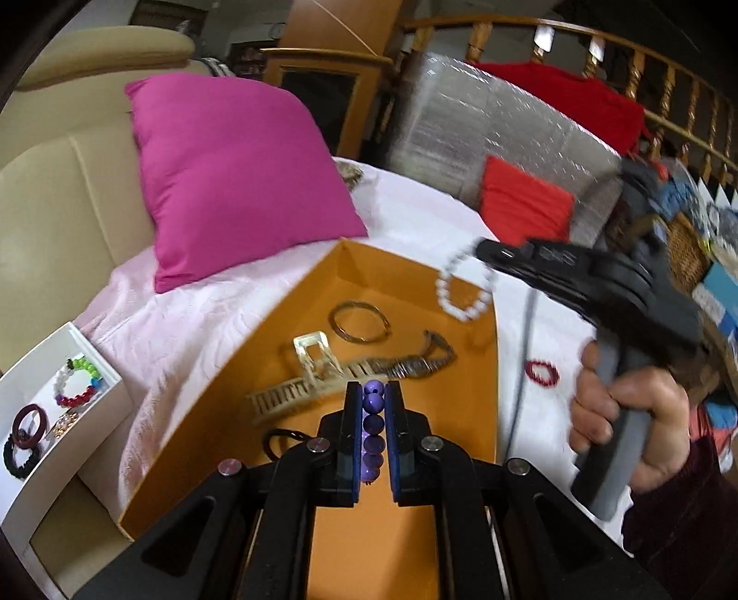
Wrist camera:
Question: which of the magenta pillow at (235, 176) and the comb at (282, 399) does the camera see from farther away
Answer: the magenta pillow

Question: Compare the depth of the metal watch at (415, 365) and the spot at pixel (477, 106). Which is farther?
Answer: the spot at pixel (477, 106)

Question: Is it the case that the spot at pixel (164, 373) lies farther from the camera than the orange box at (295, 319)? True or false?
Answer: false

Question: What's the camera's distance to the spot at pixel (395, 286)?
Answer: 14.3in

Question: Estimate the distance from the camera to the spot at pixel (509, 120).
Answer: 31.1in

